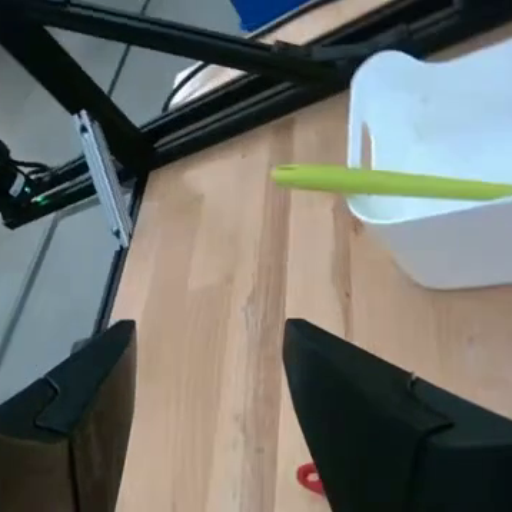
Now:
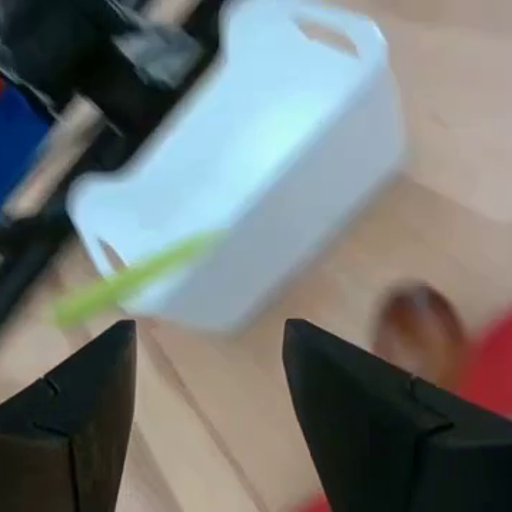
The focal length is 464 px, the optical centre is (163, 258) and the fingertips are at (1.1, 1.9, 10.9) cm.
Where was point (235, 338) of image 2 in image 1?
[430, 296]
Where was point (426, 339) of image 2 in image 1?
out of view
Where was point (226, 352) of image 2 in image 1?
[412, 303]
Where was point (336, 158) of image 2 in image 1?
out of view
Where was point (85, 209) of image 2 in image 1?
[365, 75]
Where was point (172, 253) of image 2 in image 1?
[437, 186]
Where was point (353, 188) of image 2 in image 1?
out of view
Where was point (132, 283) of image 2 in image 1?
[373, 191]
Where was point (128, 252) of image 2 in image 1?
[382, 156]
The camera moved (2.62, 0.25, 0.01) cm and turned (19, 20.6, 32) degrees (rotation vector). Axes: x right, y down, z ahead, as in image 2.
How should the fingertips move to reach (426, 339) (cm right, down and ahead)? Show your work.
In image 1: out of view, so can't triangulate
Estimated depth ≈ 21.7 cm
Right of the camera ≈ 12.5 cm
Down from the camera ≈ 3.8 cm
From the fingertips = (right, down, depth) − fingertips = (12.5, 3.8, 21.7) − (1.1, 1.9, 10.9) = (11.4, 1.9, 10.8) cm
Between the fingers? no
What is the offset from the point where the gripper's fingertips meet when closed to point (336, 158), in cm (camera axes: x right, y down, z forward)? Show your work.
In image 1: out of view, so can't triangulate
Estimated depth ≈ 23.6 cm
Right of the camera ≈ 8.9 cm
Down from the camera ≈ -5.2 cm
From the fingertips = (right, down, depth) − fingertips = (8.9, -5.2, 23.6) − (1.1, 1.9, 10.9) = (7.8, -7.1, 12.7) cm
Between the fingers? no
